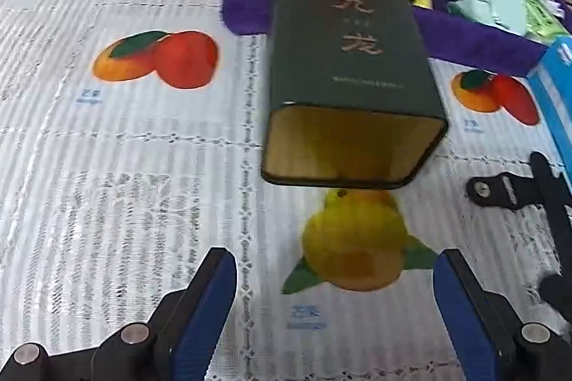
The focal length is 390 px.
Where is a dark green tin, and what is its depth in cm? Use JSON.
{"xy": [355, 57], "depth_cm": 17.0}
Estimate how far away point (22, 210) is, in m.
0.15
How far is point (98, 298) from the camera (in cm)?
14.1
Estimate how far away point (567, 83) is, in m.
0.26
